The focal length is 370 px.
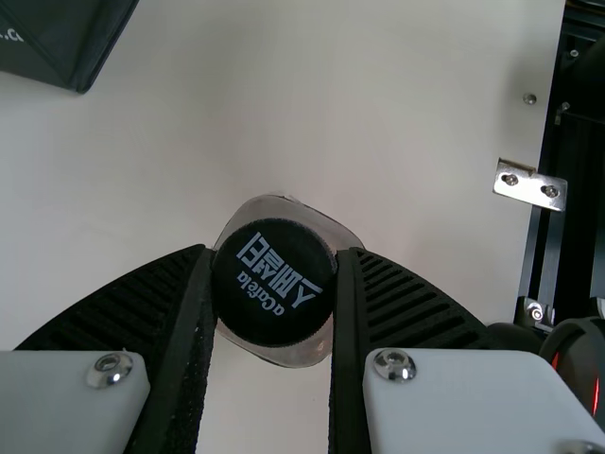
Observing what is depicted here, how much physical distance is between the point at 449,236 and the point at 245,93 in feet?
0.813

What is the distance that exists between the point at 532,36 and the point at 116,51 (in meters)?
0.455

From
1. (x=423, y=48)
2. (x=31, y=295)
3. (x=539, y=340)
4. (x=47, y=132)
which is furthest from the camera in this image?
(x=423, y=48)

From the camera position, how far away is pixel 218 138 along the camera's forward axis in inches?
14.42

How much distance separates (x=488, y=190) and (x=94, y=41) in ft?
1.376

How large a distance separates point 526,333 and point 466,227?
102 mm

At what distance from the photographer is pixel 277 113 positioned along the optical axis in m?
0.375

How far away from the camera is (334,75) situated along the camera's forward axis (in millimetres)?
388

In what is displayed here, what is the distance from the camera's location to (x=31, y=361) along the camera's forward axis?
0.222ft

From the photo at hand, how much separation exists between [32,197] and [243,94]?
8.91 inches

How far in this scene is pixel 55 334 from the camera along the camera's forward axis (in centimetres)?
8.1

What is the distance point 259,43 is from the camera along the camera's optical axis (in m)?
0.397

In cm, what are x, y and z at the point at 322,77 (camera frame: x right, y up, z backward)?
(2.1, 15.1, -38.7)

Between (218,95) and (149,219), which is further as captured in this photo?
(218,95)

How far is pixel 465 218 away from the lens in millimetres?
349

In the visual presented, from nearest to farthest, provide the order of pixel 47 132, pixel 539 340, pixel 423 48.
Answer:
pixel 539 340 < pixel 47 132 < pixel 423 48

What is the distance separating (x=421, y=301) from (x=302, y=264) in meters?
0.036

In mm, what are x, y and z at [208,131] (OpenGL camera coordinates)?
(-94, 89, -368)

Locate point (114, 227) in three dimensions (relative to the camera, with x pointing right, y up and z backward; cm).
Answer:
(-17.5, -0.6, -34.1)

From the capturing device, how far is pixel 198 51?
0.393 m

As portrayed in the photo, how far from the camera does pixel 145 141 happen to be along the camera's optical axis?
1.196 feet

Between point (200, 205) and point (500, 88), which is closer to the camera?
point (200, 205)

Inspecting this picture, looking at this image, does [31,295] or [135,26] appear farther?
[135,26]
